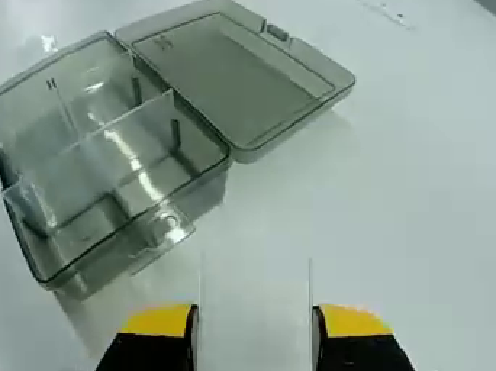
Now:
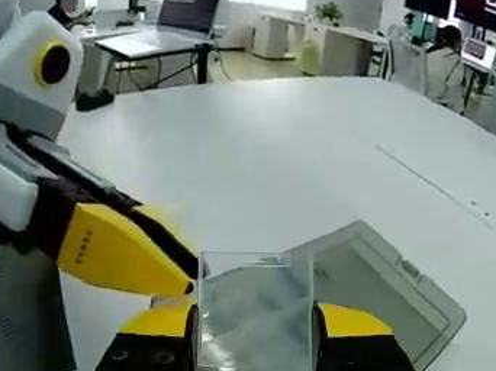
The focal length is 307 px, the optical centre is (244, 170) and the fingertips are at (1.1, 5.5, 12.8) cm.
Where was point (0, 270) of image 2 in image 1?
out of view
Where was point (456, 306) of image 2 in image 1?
[339, 68]
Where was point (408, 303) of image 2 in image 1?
[277, 71]
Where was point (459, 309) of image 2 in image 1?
[343, 71]
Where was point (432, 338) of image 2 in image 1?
[306, 102]
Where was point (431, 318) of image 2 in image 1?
[306, 84]
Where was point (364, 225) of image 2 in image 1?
[228, 0]
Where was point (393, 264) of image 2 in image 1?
[258, 32]
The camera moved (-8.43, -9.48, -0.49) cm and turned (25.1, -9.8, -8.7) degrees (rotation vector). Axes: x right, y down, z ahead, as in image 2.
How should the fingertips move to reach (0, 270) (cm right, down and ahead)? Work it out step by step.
In image 1: out of view, so can't triangulate
Estimated depth ≈ 19.2 cm
Right of the camera ≈ -21.1 cm
Down from the camera ≈ 8.7 cm
Offset = (right, down, depth) - fingertips = (-21.1, 8.7, 19.2) - (1.1, 5.5, 12.8) = (-22.2, 3.2, 6.4) cm
Between the fingers? no
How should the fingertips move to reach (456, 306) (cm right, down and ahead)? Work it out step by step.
In image 1: (339, 68)
Lens distortion: too large to triangulate
Estimated depth ≈ 21.7 cm
Right of the camera ≈ 20.0 cm
Down from the camera ≈ 12.9 cm
Offset = (right, down, depth) - fingertips = (20.0, 12.9, 21.7) - (1.1, 5.5, 12.8) = (18.9, 7.4, 8.9) cm
Between the fingers? no
